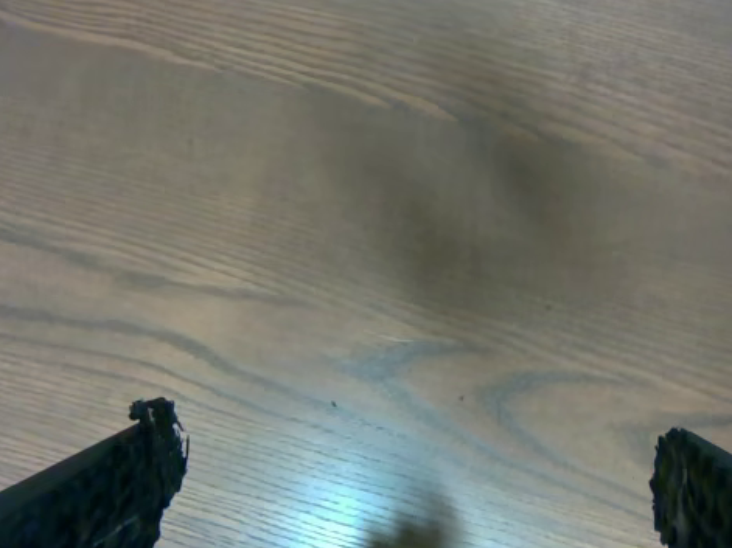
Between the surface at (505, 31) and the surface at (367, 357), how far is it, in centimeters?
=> 30.9 centimeters or so.
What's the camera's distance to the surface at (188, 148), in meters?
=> The camera is 0.447 meters from the surface at (188, 148).
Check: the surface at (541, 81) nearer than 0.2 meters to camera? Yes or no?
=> No
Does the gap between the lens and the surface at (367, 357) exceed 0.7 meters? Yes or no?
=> No
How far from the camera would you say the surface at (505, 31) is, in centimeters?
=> Maybe 43.8 centimeters.
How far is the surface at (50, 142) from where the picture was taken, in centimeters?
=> Looks like 46.3 centimeters.
